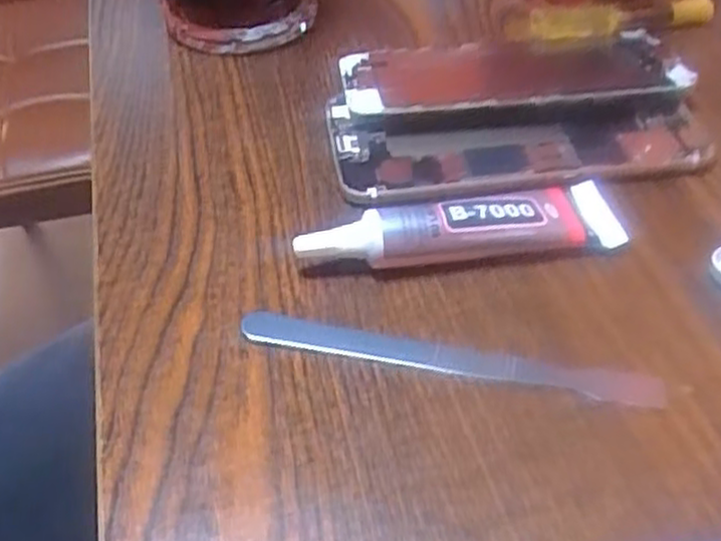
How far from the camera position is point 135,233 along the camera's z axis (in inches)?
10.50

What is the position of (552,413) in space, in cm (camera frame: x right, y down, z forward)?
(5.2, 3.9, 21.4)

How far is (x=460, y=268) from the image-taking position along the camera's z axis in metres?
0.25

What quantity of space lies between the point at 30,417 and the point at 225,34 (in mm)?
224

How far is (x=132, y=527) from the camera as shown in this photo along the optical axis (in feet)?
0.62

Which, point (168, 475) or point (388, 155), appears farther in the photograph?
point (388, 155)

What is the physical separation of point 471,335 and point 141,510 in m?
0.11

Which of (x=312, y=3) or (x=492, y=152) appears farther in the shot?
(x=312, y=3)

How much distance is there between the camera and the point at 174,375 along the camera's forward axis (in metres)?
0.22

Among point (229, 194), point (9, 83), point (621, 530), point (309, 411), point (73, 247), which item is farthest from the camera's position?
point (73, 247)

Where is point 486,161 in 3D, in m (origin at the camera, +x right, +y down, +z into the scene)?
(0.046, -0.040, 0.286)

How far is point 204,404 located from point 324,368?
0.04 metres

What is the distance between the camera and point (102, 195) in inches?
11.17

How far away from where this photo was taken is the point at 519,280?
248 mm

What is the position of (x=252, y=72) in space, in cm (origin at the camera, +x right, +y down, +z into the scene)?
(-4.8, -8.8, 34.5)

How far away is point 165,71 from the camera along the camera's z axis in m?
0.35

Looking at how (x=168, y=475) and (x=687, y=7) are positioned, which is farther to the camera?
(x=687, y=7)

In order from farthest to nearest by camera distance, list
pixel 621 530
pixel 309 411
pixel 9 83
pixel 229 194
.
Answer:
pixel 9 83 > pixel 229 194 > pixel 309 411 > pixel 621 530

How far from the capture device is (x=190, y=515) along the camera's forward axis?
191 millimetres

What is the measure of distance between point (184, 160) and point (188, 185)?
17mm

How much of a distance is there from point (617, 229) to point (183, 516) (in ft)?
0.54

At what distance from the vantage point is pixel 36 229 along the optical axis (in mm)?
1316

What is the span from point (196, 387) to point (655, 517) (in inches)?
4.92
